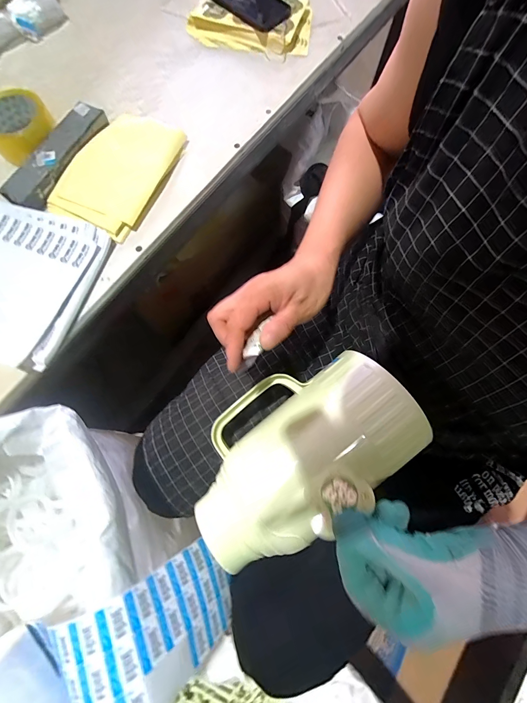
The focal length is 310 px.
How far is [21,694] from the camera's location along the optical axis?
315 mm

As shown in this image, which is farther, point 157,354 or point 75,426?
point 157,354

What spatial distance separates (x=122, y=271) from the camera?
0.453 metres

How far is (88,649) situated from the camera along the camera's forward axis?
0.291 meters

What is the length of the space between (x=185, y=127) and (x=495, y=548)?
67.0 cm

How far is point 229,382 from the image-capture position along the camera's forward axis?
0.407 metres

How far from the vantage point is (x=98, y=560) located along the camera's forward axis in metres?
0.313

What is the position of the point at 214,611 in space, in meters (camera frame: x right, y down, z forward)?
(-0.060, 0.315, 0.378)

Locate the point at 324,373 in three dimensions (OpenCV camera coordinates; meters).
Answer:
(0.070, 0.026, 0.356)

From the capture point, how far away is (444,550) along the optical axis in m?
0.206

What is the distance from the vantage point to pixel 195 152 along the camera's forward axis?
0.514m

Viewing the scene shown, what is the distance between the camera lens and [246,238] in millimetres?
852

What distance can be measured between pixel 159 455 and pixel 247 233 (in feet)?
2.123

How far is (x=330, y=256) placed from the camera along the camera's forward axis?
1.074ft

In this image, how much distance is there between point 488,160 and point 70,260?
484 millimetres

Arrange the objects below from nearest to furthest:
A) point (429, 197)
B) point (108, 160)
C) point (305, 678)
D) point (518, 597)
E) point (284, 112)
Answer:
point (518, 597), point (429, 197), point (305, 678), point (108, 160), point (284, 112)

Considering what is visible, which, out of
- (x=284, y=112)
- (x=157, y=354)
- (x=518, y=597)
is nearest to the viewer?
(x=518, y=597)

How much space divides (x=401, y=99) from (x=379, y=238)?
0.140m

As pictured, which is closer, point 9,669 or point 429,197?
point 429,197

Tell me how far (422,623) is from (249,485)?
16.5 centimetres

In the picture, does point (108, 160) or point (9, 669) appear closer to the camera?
point (9, 669)

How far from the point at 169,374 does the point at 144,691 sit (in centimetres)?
69.1

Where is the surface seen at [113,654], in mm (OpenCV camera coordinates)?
(-140, 282, 291)
